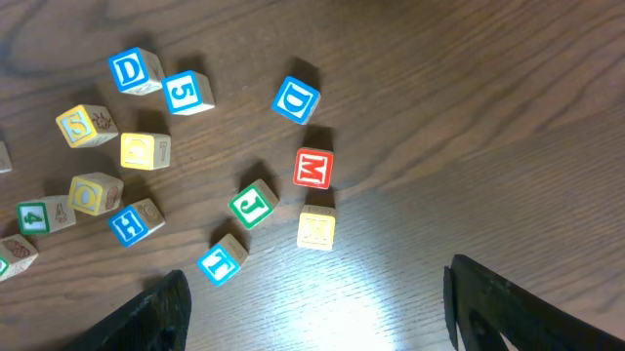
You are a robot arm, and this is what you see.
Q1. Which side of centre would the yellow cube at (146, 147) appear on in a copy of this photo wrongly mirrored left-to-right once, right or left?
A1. Right.

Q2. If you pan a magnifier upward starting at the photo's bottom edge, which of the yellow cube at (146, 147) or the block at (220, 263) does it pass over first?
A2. The block.

